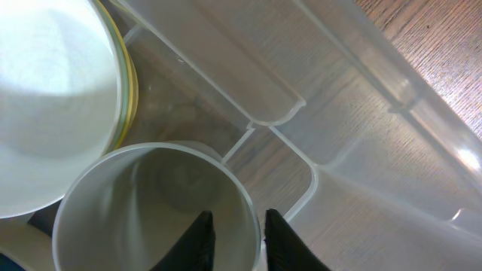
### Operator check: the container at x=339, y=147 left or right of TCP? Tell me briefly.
Right for the container at x=339, y=147.

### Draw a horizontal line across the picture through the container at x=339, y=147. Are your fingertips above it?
No.

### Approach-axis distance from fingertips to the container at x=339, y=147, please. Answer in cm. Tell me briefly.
The container at x=339, y=147: 9.7 cm.

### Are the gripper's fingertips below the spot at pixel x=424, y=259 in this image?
No.

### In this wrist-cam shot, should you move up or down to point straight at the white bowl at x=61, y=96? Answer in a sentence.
Head up to aim at the white bowl at x=61, y=96.

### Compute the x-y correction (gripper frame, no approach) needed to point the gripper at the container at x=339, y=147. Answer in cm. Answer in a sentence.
In the gripper's frame, pointing the fingers straight at the container at x=339, y=147 calls for a shift of 7.7 cm to the right and 2.0 cm down.

